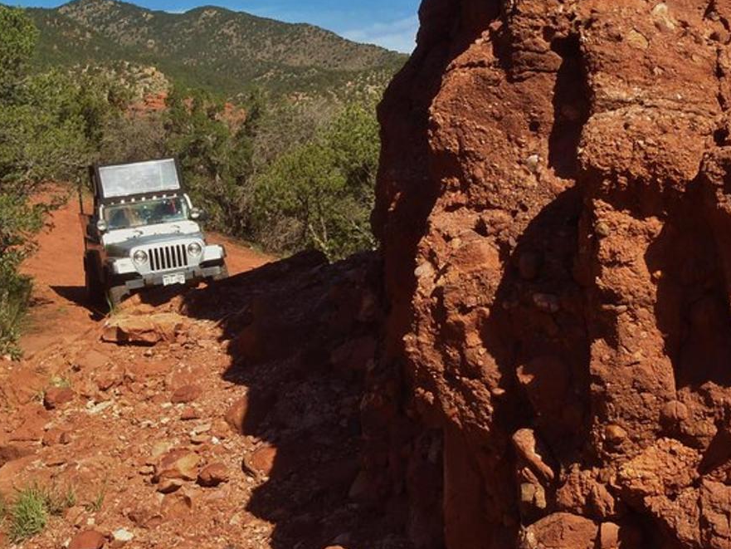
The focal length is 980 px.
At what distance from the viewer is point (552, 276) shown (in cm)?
417

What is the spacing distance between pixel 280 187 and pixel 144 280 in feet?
22.2

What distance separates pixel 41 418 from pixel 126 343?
1.12 m

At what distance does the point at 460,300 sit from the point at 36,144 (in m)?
13.5

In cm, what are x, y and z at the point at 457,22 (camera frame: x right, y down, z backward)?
(62, -171, -662)

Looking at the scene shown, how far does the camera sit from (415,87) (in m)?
6.71

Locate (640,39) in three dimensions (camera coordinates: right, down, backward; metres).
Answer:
(1.17, -1.00, -4.17)

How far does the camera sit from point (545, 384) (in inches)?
159

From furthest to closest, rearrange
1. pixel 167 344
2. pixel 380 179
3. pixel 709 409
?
1. pixel 167 344
2. pixel 380 179
3. pixel 709 409

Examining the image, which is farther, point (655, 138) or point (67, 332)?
point (67, 332)

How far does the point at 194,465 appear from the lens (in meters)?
6.63

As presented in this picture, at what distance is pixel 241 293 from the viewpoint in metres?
9.73

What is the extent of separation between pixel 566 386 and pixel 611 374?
1.04ft

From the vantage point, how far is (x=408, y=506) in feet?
17.8

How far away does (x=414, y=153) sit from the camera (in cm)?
635

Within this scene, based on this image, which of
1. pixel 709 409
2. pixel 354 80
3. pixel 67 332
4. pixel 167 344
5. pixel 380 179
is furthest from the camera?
pixel 354 80

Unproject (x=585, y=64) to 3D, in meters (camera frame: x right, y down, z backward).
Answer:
(0.97, -0.92, -4.30)

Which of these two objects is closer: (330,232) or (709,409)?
(709,409)

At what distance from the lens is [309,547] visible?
554 cm

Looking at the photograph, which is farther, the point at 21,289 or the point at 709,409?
the point at 21,289

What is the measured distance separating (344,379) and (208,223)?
73.0ft

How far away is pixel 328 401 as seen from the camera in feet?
23.1

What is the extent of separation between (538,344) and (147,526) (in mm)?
3209
